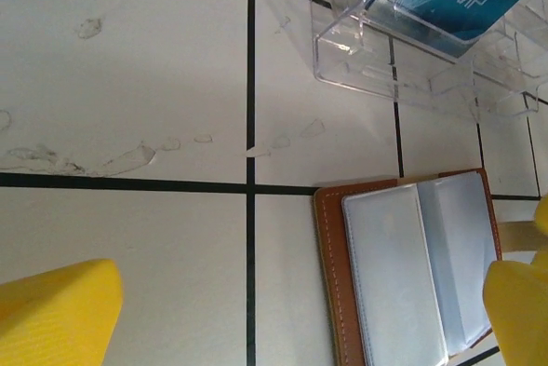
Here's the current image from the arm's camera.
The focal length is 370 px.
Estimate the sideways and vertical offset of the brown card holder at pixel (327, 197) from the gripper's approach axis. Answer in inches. 0.5 in right; 1.0 in down.
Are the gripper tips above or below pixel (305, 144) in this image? Below.
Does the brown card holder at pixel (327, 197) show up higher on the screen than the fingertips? Yes.
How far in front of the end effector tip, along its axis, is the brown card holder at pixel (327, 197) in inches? Approx. 2.8 in.
